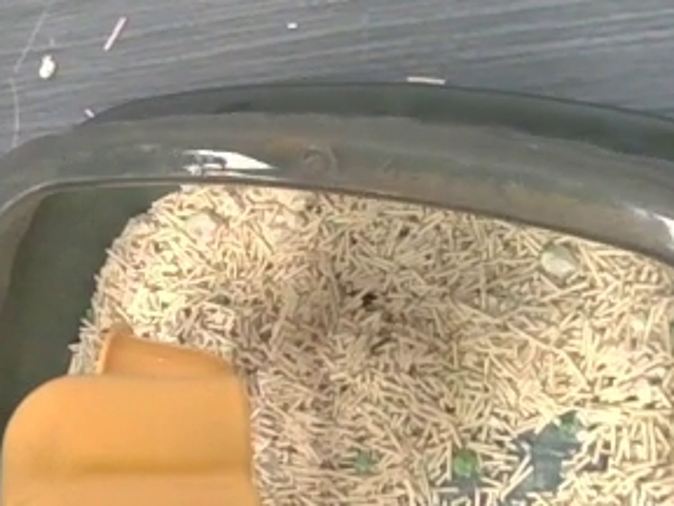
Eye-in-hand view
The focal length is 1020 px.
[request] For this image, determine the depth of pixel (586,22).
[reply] I'd estimate 330 millimetres.
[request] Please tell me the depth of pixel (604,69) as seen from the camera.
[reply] Roughly 326 millimetres.
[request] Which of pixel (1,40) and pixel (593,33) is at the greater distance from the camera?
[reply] Pixel (1,40) is further.
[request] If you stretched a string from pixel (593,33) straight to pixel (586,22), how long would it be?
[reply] Somewhere around 4 millimetres.
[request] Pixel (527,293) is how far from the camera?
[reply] It's roughly 306 millimetres from the lens.
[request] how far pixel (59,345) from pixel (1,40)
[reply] My estimate is 144 millimetres.
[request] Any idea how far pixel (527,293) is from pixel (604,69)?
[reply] It comes to 73 millimetres.
